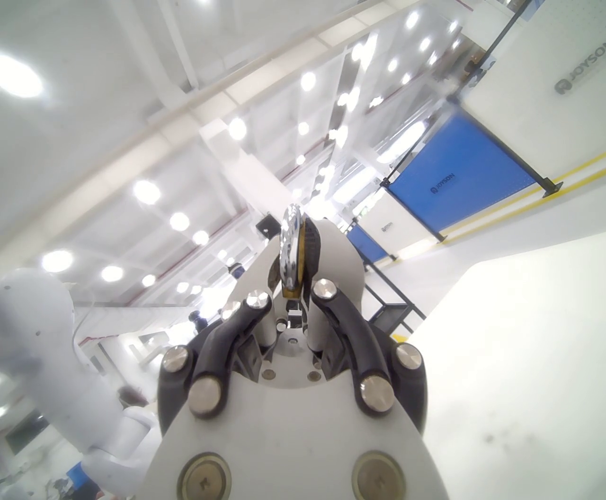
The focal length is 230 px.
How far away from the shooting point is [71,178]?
6.251ft

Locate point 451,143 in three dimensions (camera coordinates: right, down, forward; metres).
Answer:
(1.479, -0.934, 2.122)

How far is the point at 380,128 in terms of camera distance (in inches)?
177.45

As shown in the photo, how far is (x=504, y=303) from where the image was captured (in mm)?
396

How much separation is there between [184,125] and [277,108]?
1274 millimetres

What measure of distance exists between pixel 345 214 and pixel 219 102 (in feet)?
12.257

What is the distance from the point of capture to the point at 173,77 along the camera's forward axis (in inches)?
75.39

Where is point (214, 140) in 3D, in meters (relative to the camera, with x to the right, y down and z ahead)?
(-0.754, -0.898, 2.040)

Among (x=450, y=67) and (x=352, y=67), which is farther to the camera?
(x=450, y=67)

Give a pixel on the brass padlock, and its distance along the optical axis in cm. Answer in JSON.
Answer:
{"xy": [289, 285], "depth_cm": 11.2}

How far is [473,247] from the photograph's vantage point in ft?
7.038

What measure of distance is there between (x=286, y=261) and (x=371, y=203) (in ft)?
11.647

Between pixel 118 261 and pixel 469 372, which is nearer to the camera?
pixel 469 372

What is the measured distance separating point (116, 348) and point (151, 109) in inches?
151.51

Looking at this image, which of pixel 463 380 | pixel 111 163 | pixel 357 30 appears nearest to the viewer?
pixel 463 380

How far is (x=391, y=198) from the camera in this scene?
3.098 meters

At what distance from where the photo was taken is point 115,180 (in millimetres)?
1828

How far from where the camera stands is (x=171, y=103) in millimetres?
2005
